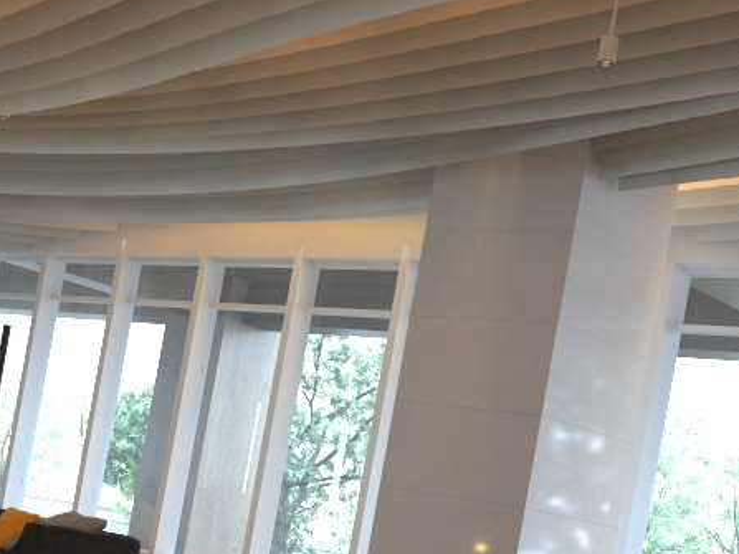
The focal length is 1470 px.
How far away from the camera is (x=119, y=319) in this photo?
1667cm

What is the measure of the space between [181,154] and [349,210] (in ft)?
5.03

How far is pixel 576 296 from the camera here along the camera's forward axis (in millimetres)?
10092

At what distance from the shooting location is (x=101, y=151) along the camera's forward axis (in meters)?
11.9

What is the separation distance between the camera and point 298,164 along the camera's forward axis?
11.7 m

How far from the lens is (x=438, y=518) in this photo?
399 inches

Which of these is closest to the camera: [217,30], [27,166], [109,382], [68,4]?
[217,30]

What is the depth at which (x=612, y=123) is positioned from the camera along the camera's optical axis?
907 cm

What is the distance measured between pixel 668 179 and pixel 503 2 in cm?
213

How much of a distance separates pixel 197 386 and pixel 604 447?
20.8ft

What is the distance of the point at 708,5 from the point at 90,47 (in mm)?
4238

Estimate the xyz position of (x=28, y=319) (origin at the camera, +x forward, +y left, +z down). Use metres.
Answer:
(17.92, 4.19, 0.51)

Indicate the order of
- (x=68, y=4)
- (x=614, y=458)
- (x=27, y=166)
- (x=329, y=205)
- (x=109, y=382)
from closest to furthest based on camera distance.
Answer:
1. (x=68, y=4)
2. (x=614, y=458)
3. (x=329, y=205)
4. (x=27, y=166)
5. (x=109, y=382)

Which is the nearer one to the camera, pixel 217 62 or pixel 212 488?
pixel 217 62

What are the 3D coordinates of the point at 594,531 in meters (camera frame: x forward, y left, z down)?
(10.40, -1.60, 1.80)

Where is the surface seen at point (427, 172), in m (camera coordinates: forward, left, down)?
(11.61, -0.44, -0.78)

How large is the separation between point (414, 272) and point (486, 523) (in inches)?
181

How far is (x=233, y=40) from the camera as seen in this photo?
8.88 m

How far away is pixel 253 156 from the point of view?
12034mm

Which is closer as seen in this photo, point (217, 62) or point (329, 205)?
point (217, 62)

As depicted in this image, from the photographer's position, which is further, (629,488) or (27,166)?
(27,166)

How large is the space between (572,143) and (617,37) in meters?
2.35

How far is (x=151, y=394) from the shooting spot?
16.2m
